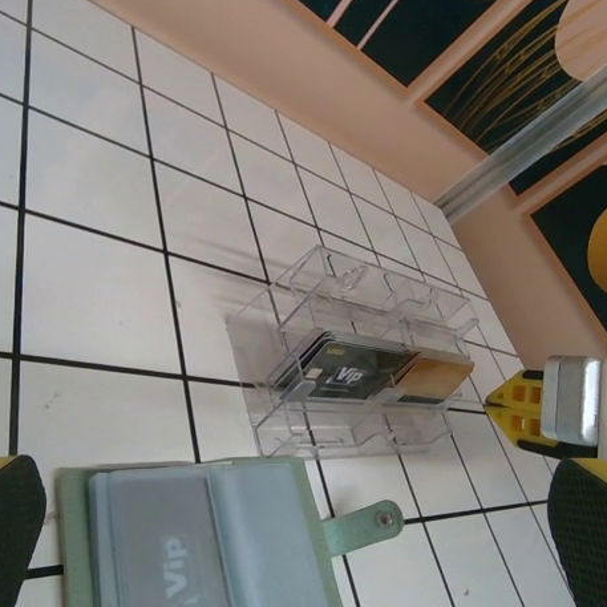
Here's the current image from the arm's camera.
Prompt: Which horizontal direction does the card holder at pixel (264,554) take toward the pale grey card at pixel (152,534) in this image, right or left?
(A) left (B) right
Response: A

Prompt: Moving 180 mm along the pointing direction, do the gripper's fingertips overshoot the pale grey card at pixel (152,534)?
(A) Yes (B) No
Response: A

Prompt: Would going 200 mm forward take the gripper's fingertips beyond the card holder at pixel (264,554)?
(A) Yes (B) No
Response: A

